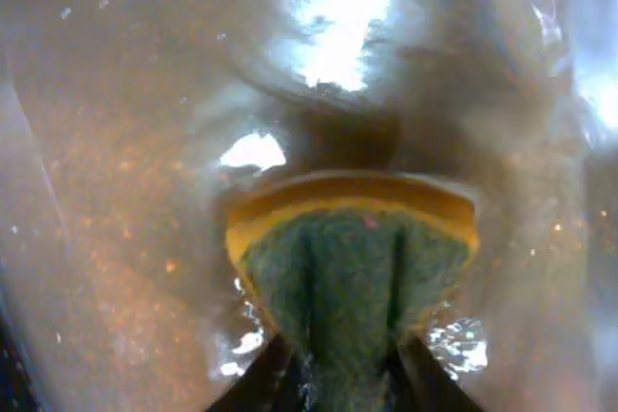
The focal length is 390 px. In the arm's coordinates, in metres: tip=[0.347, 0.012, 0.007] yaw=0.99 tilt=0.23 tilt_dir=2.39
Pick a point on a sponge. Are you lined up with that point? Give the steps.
Sponge: at (349, 279)
Where the gripper would land: (344, 337)
Error right in the image ≈ 0.001 m
Error up in the image ≈ 0.021 m
Image right, in the arm's axes = (cos(yaw), sin(yaw)) = (cos(0.99), sin(0.99)) = (0.549, 0.836)
Image up, in the arm's axes = (-sin(yaw), cos(yaw)) = (-0.836, 0.549)
Move = error right × image right + error up × image up = 0.001 × (0.549, 0.836) + 0.021 × (-0.836, 0.549) = (-0.017, 0.012) m
Target = tip + move = (0.347, 0.012) + (-0.017, 0.012) = (0.330, 0.024) m
Distance to move = √((-0.017)² + 0.012²) = 0.021 m
Lined up (within 0.02 m)? 0.021 ≥ 0.02, so no
